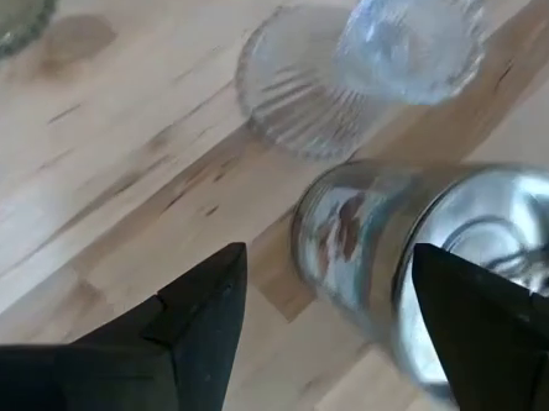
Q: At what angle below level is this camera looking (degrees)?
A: 74°
